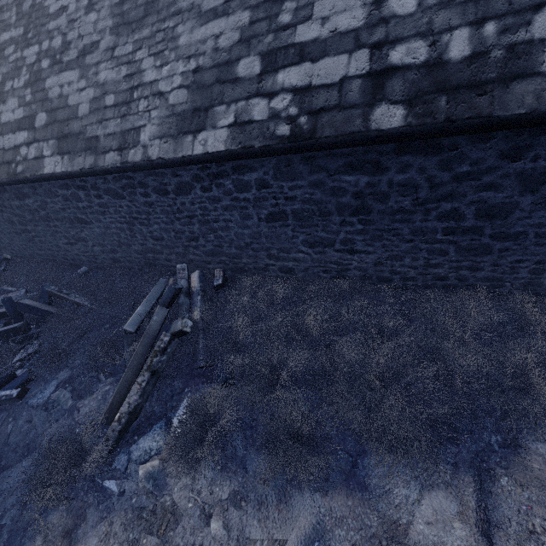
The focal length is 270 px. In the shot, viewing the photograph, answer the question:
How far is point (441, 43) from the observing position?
2719 millimetres

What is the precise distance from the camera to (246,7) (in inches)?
142

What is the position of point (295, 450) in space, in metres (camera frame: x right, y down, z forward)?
(0.27, 2.11, 3.26)

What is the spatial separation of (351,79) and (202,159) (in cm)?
210

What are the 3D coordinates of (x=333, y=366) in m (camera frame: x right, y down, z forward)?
(0.89, 1.39, 4.05)

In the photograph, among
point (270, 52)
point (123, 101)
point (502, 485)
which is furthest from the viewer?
point (123, 101)

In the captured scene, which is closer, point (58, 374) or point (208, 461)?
point (208, 461)

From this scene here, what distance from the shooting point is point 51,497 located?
3633 millimetres

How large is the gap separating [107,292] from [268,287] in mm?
3835

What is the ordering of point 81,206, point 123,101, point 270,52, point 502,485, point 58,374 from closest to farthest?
point 502,485
point 270,52
point 123,101
point 58,374
point 81,206

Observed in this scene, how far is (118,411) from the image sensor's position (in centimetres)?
427

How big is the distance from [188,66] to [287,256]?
321cm

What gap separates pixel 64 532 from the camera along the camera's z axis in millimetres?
3312

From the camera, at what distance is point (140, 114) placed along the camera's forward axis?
424 cm

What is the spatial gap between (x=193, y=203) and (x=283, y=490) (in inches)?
170

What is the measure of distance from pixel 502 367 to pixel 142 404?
4.98m

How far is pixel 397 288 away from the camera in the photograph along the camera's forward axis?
466cm

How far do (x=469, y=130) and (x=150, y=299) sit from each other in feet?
18.5

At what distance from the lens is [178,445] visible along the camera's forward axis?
358 centimetres

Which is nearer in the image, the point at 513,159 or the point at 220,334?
the point at 513,159

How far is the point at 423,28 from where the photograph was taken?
110 inches

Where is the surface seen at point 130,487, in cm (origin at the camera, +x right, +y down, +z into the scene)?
(-186, 280, 356)

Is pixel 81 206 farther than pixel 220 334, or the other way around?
pixel 81 206
